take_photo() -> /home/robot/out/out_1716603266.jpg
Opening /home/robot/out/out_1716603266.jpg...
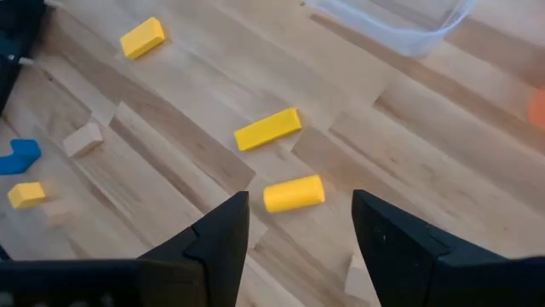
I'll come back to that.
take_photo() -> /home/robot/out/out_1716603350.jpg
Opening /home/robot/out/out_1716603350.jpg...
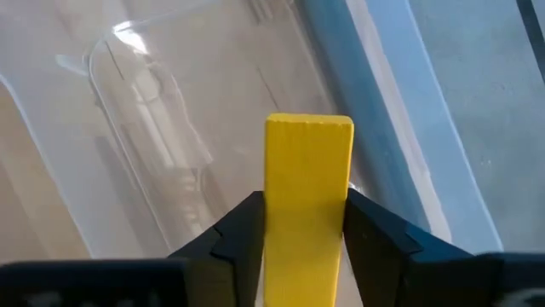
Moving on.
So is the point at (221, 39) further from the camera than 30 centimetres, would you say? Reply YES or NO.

NO

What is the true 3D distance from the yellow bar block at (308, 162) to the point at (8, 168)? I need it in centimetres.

16 centimetres

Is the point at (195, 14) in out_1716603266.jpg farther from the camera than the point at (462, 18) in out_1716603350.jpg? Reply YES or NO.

YES

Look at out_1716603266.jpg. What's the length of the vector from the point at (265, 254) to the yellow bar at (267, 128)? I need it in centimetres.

15 centimetres

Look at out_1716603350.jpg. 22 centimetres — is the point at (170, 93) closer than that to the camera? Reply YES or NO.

YES

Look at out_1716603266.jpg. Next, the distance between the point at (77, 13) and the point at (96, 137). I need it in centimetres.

20 centimetres

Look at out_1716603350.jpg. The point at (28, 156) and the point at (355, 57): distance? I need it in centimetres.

19 centimetres

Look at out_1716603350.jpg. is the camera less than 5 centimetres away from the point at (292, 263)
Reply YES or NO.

NO

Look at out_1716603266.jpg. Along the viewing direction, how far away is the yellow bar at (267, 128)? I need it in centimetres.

31 centimetres

